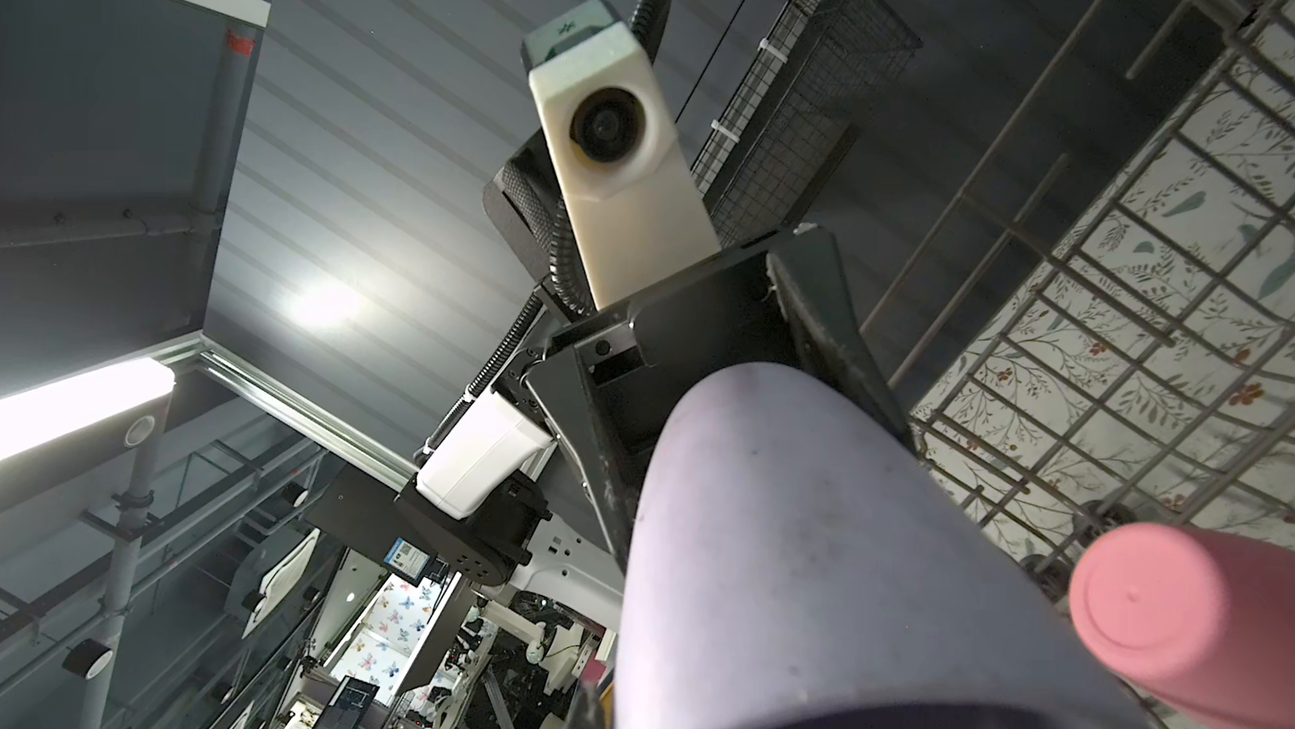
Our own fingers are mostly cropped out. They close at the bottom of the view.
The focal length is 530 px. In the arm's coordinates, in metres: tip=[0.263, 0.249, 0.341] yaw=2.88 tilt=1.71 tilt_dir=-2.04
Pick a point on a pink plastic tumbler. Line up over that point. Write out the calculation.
Pink plastic tumbler: pixel (1256, 635)
Where the gripper would land: below the image
Offset right in the image ≈ 0.088 m
Offset up in the image ≈ 0.087 m
Image right, in the arm's axes = (cos(yaw), sin(yaw)) = (cos(2.88), sin(2.88)) = (-0.966, 0.259)
Image up, in the arm's axes = (-sin(yaw), cos(yaw)) = (-0.259, -0.966)
Move = offset right × image right + offset up × image up = 0.088 × (-0.966, 0.259) + 0.087 × (-0.259, -0.966) = (-0.108, -0.061) m
Target = tip + move = (0.263, 0.249) + (-0.108, -0.061) = (0.155, 0.188) m
Distance to move = √((-0.108)² + (-0.061)²) = 0.124 m
Lined up to begin with (within 0.02 m)? 0.124 ≥ 0.02, so no
